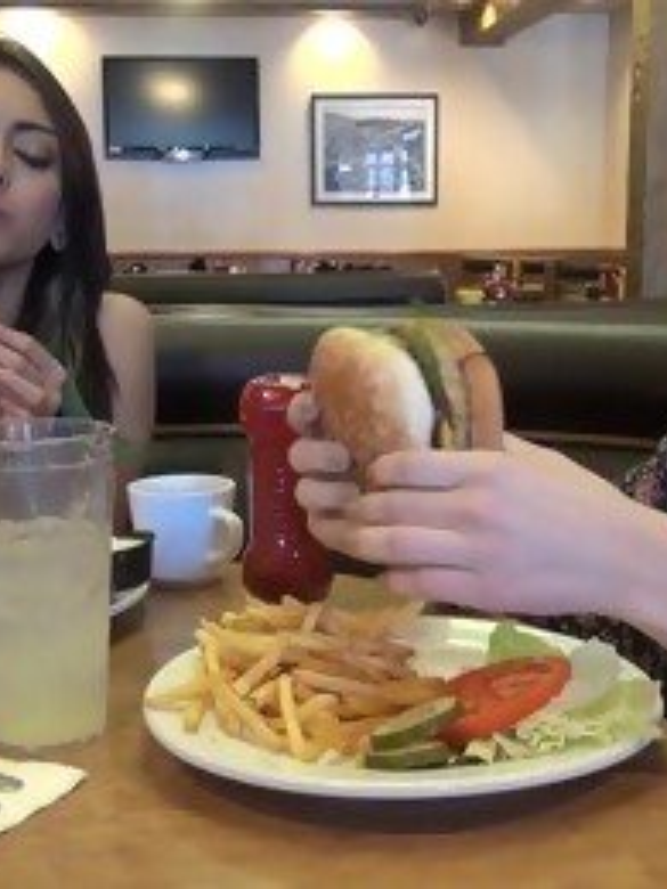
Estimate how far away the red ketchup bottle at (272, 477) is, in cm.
120.8
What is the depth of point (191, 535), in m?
1.366
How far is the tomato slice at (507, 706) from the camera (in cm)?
90.4
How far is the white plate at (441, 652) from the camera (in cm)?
81.7
